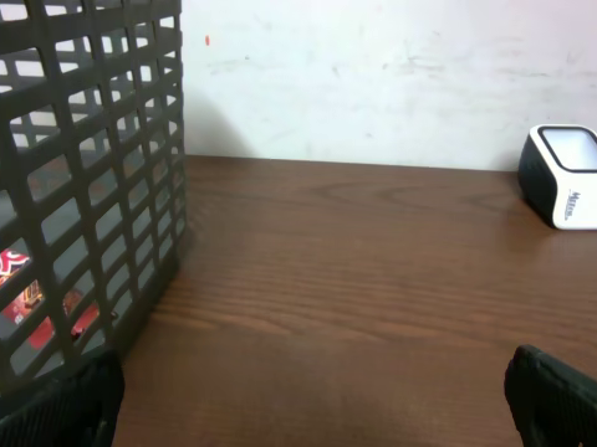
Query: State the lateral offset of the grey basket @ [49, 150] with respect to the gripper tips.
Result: 11.3 cm to the left.
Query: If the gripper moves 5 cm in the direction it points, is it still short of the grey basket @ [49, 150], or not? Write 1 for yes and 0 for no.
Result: 1
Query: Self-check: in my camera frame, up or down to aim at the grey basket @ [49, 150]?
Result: Up.
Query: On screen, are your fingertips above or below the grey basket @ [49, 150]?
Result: Below.
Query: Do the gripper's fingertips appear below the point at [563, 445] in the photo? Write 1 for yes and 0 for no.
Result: 0.
